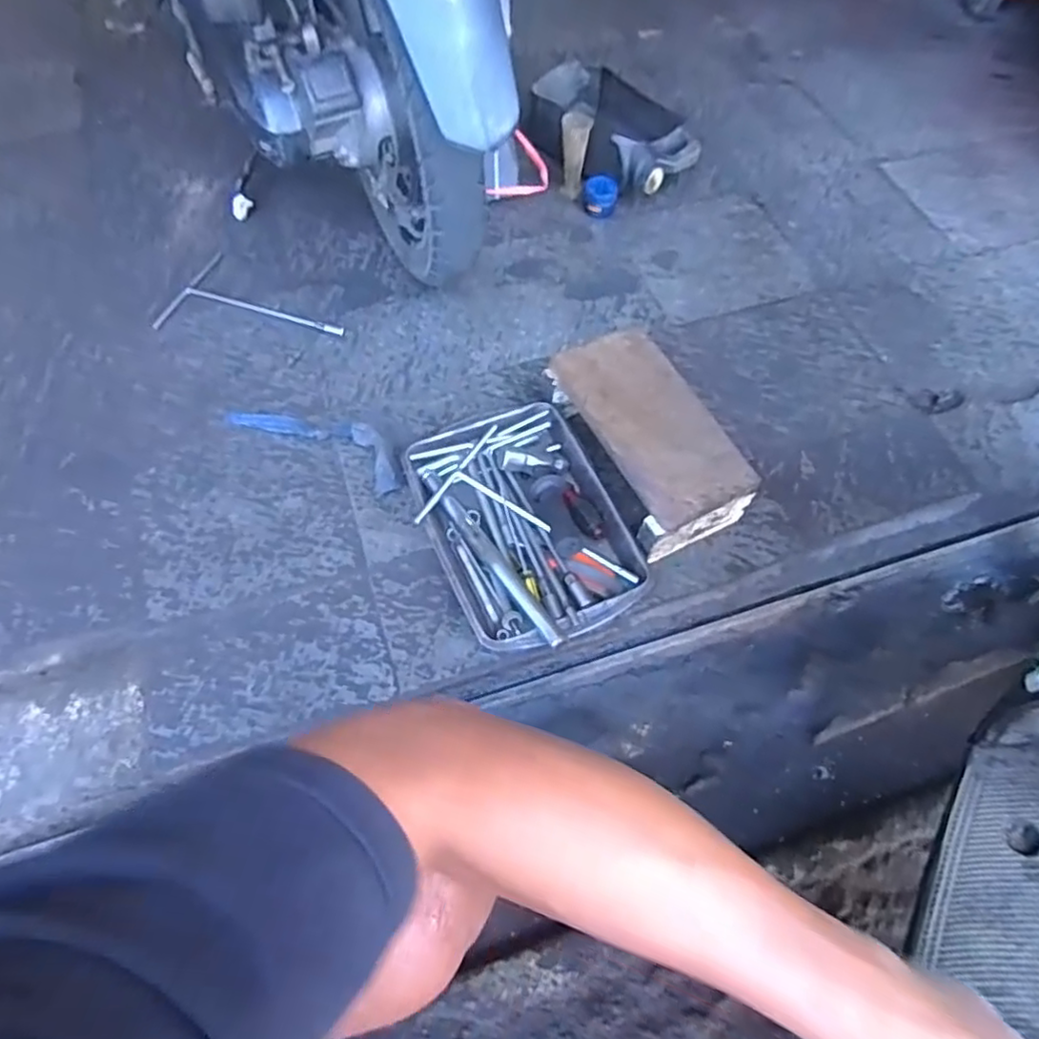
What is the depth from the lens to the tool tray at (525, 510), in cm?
89.6
